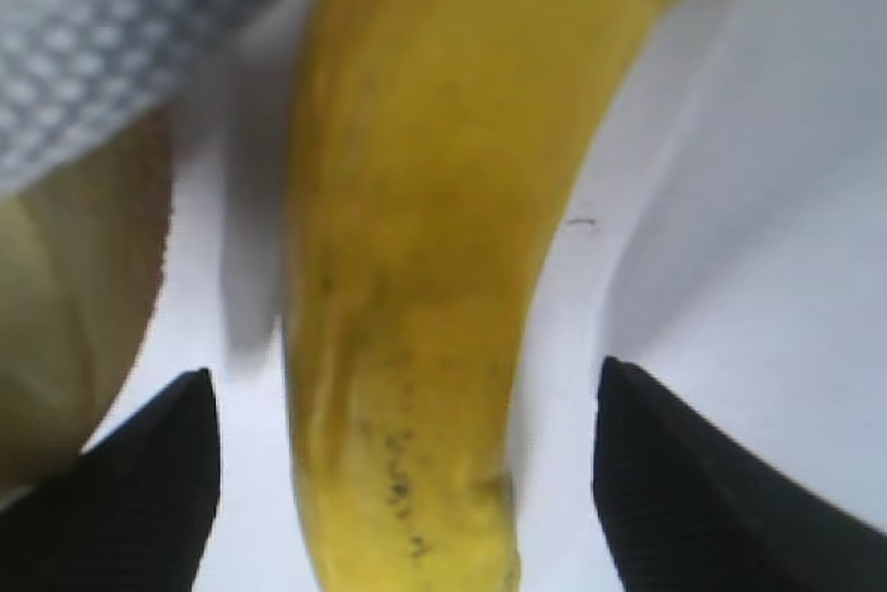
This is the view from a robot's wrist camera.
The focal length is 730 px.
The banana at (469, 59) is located 6.6 centimeters from the end effector's fingertips.
